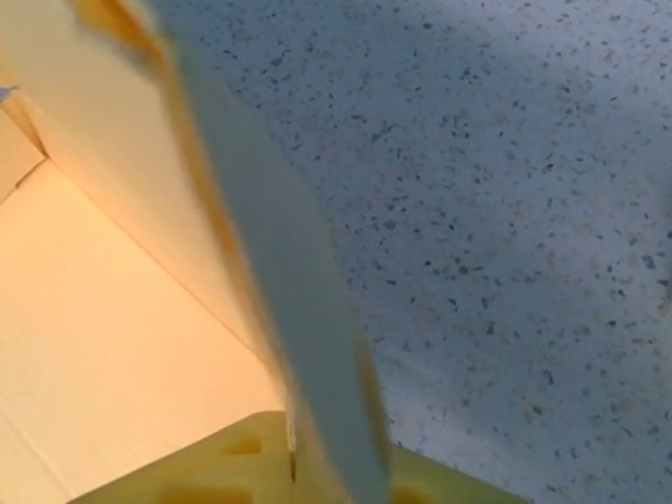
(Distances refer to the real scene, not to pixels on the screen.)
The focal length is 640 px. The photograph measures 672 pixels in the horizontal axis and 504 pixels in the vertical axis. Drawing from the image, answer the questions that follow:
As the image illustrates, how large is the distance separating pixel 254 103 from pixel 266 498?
20.0 centimetres

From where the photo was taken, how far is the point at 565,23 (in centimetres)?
25.2

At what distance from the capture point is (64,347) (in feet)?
0.682

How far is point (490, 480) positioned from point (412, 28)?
0.559ft

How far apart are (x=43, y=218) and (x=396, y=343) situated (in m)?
0.133

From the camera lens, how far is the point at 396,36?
0.839ft

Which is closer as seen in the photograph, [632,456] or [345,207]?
[632,456]

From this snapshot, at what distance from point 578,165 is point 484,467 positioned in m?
0.108

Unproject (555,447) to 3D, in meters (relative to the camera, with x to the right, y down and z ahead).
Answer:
(0.064, 0.057, 0.195)

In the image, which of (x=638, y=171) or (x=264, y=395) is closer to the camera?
(x=264, y=395)

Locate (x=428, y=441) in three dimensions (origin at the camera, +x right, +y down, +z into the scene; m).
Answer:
(0.027, 0.057, 0.197)

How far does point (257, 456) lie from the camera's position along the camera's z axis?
0.078 meters

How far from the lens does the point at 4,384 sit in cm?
20.4

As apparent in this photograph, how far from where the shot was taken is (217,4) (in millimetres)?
270

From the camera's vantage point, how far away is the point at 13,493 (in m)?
0.193

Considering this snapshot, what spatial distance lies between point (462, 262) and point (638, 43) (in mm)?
115

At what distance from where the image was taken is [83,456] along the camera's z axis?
0.643ft

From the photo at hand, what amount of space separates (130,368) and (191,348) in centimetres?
2.1

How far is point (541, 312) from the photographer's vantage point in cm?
21.0

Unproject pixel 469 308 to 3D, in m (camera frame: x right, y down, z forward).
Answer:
(0.043, 0.018, 0.212)

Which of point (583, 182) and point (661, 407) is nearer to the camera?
point (661, 407)
